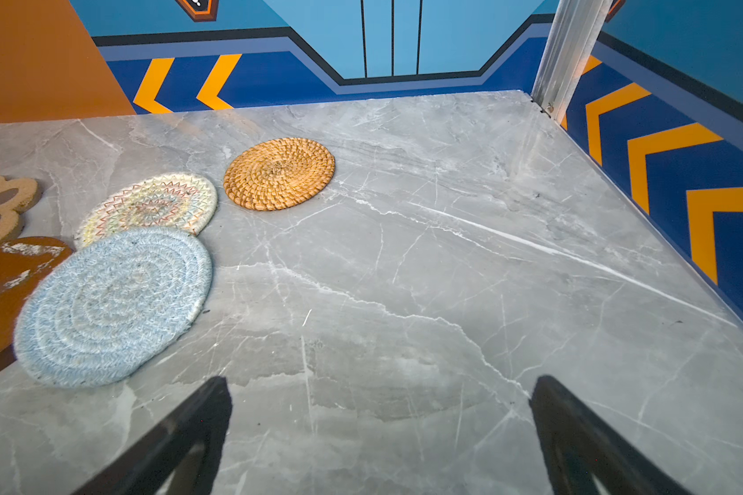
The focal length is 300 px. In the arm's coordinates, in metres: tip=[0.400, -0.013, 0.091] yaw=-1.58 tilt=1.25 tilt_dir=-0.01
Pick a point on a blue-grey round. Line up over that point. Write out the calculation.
Blue-grey round: at (107, 303)
Going straight down, the gripper lands at: (384, 446)
Gap right in the image ≈ -0.183 m
Gap up in the image ≈ 0.073 m
Image right, in the arm's axes = (cos(yaw), sin(yaw)) = (cos(-1.58), sin(-1.58)) = (-0.009, -1.000)
Image up, in the arm's axes = (-sin(yaw), cos(yaw)) = (1.000, -0.009)
Move = gap right * image right + gap up * image up = -0.183 * (-0.009, -1.000) + 0.073 * (1.000, -0.009) = (0.075, 0.182) m
Target = tip + move = (0.400, -0.013) + (0.075, 0.182) = (0.475, 0.169) m
Distance to move = sqrt(0.075^2 + 0.182^2) = 0.197 m
Lined up before moving (within 0.02 m)? 0.197 >= 0.02, so no
